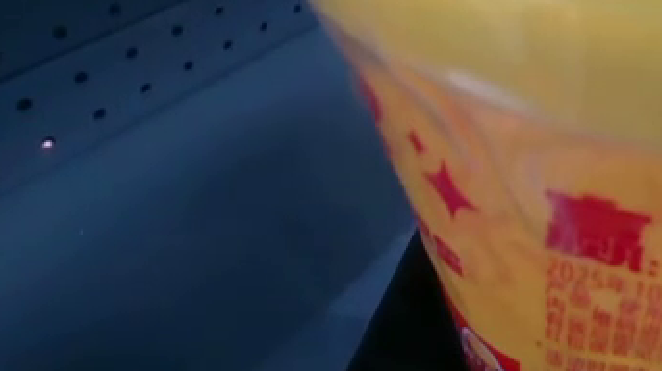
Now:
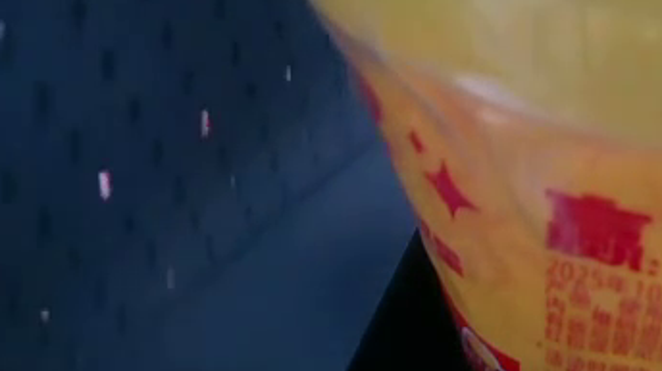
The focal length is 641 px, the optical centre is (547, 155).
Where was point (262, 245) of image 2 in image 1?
[161, 116]
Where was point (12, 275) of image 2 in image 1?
out of view
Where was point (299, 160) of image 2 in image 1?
[206, 29]
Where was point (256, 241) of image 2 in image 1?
[155, 110]
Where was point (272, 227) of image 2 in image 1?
[173, 99]
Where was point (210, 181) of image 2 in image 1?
[99, 24]
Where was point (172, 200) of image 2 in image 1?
[52, 34]
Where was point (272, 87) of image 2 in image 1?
out of view
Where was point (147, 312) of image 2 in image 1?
[20, 160]
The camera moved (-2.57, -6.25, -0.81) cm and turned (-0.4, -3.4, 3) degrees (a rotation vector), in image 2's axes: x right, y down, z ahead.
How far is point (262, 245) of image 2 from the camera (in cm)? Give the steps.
In image 1: (161, 116)
Lens distortion: small
With the camera's turn undone = (161, 116) rotated by (0.4, 3.4, -3) degrees = (209, 131)
Shift in y = 131 - 245 = -114 px
Pixels from centre = 131 - 155 = -24 px
Depth = (focal length · move down - pixels from centre · move ahead) / shift = (641 · (-6.25) - (-24) · (-0.81)) / (-114) = (-4006.25 - 19.44) / (-114) = -4025.69 / (-114) = 35.3 cm
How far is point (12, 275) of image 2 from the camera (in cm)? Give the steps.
In image 1: out of view, so can't triangulate
Depth ≈ 23.6 cm
